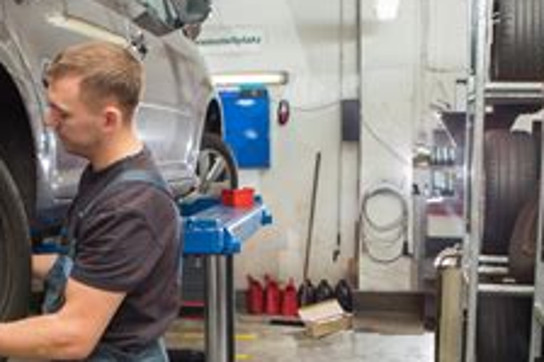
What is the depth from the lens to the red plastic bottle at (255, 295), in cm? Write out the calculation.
Edge pixels: (255, 277), (255, 314)
Real size parallel to the image plane ≈ 32.7 cm
Size in the image = 314 - 277 = 37 px
Focal length ≈ 760 px
Depth = focal length × real size / size in the image = 760 × 32.7 / 37 = 671.7 cm
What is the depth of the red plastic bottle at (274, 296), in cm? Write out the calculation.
Edge pixels: (274, 277), (272, 316)
Real size parallel to the image plane ≈ 33.0 cm
Size in the image = √((274 - 272)² + (316 - 277)²) = 39 px
Depth = focal length × real size / size in the image = 760 × 33.0 / 39 = 643.1 cm
